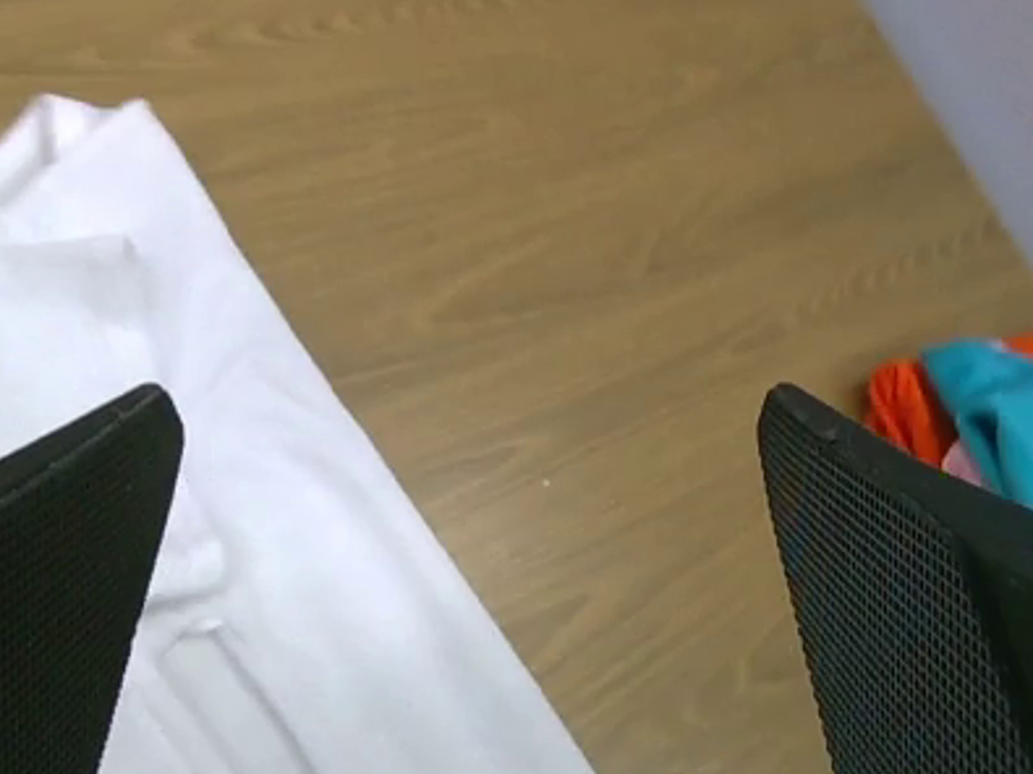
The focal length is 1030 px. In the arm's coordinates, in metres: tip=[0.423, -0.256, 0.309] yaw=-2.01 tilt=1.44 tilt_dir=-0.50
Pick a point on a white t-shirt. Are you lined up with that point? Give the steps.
White t-shirt: at (333, 728)
Where the gripper would land if lowered straight down: (167, 712)
Offset right in the image ≈ 0.061 m
Offset up in the image ≈ -0.001 m
Image right, in the arm's axes = (cos(yaw), sin(yaw)) = (cos(-2.01), sin(-2.01)) = (-0.425, -0.905)
Image up, in the arm's axes = (-sin(yaw), cos(yaw)) = (0.905, -0.425)
Move = offset right * image right + offset up * image up = 0.061 * (-0.425, -0.905) + (-0.001) * (0.905, -0.425) = (-0.027, -0.055) m
Goal = tip + move = (0.423, -0.256) + (-0.027, -0.055) = (0.396, -0.311) m
Length of the move = sqrt((-0.027)^2 + (-0.055)^2) = 0.061 m
Lined up (within 0.02 m)? 0.061 >= 0.02, so no
